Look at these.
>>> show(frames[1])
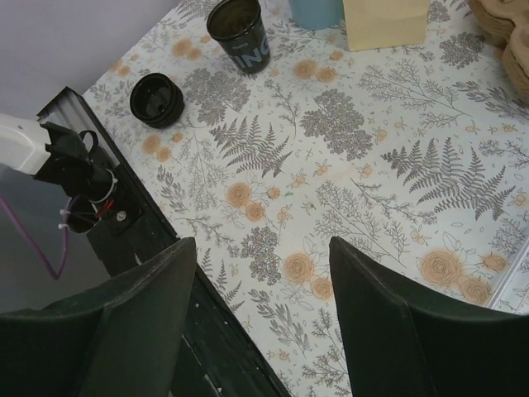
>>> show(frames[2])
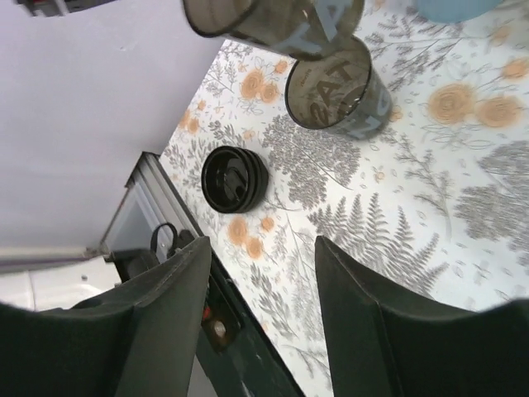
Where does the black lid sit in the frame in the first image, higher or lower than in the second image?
higher
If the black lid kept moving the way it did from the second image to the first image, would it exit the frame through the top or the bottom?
the top
